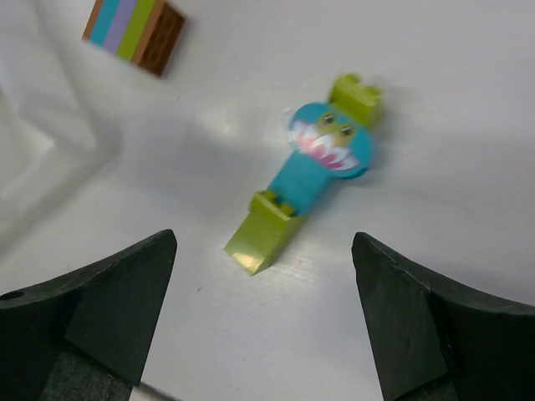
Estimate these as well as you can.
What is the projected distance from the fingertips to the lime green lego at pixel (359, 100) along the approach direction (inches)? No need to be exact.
The lime green lego at pixel (359, 100) is 4 inches ahead.
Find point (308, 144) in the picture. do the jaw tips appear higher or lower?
In the picture, the jaw tips appear lower than point (308, 144).
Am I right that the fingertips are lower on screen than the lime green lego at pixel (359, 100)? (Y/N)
Y.
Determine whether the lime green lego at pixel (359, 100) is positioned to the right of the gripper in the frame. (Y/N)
Y
